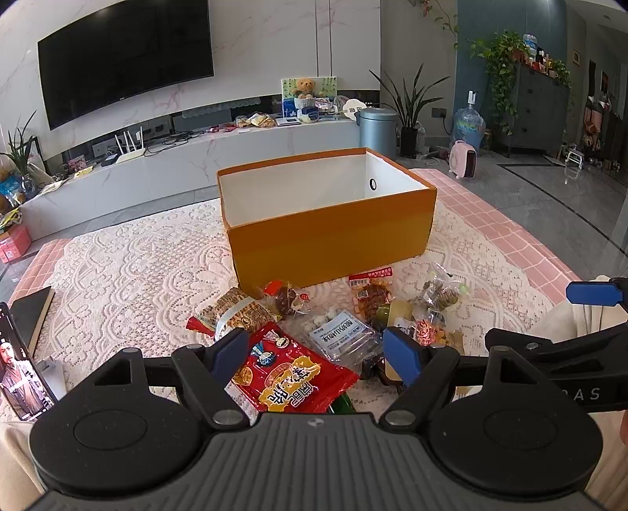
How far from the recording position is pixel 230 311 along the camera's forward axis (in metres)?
0.31

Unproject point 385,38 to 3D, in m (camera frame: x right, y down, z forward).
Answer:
(0.511, -1.618, 1.618)

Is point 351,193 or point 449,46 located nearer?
point 351,193

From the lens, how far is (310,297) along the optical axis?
390 mm

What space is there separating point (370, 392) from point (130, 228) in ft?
1.94

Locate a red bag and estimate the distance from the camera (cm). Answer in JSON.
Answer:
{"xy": [291, 374], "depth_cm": 25.7}

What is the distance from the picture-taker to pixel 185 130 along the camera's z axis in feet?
5.62

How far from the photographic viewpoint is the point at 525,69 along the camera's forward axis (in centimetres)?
166.7

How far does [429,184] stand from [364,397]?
11.99 inches

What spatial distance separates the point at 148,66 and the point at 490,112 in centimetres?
277.0

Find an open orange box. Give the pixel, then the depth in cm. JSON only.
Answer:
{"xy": [334, 236], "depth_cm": 36.8}

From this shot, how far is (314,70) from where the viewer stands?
65.87 inches

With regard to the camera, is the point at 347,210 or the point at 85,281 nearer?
the point at 347,210

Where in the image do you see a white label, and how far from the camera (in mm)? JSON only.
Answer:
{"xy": [342, 334], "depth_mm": 308}

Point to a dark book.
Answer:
[33, 318]

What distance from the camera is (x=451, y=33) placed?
164.1 centimetres

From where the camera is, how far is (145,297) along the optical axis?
39.2 cm

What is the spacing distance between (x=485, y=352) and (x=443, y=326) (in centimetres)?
6.5

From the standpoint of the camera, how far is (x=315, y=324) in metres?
0.33

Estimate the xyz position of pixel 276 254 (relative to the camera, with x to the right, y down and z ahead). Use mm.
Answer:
(-47, -10, 353)

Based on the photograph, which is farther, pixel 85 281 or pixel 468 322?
pixel 85 281

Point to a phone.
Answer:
(20, 377)
